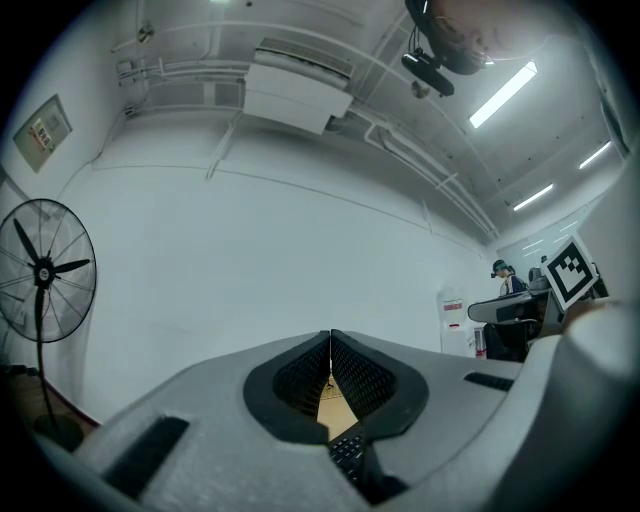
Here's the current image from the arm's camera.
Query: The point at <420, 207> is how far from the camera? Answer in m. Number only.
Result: 2.03
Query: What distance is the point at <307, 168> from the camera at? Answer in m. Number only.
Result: 1.38
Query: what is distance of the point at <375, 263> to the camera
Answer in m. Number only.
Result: 1.25
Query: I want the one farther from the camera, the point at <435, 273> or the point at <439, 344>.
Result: point at <435, 273>
